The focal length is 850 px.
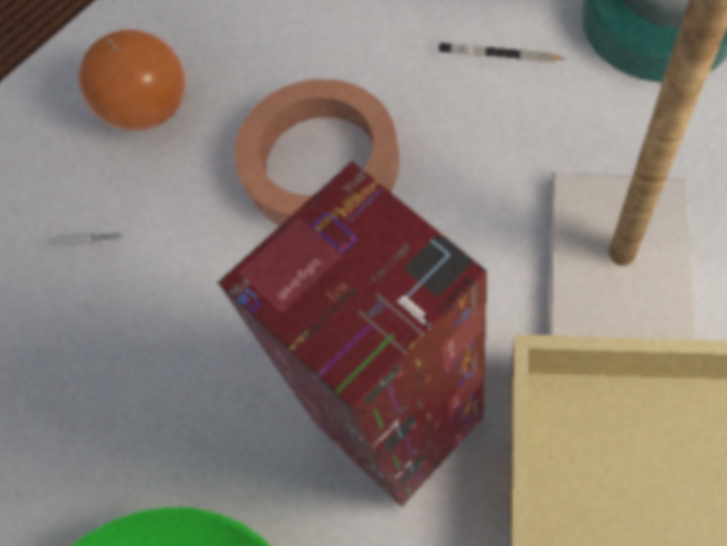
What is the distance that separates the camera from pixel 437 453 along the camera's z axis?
18.36 inches

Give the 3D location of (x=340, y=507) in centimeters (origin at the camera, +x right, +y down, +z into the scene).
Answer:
(-1.2, 13.3, 49.5)

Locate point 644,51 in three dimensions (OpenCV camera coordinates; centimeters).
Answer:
(19.1, -15.1, 55.9)

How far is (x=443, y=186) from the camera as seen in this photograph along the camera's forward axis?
572 millimetres

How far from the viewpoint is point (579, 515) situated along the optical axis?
0.473m

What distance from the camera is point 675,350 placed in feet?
1.496

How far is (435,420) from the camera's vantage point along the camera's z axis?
1.340 ft

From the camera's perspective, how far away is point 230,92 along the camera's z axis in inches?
24.55

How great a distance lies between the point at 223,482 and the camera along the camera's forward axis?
51.0 cm

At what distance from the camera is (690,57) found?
1.087 feet

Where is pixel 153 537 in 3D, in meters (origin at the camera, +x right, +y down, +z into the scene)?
(-0.111, 0.140, 0.476)

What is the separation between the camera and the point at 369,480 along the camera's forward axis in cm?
49.9
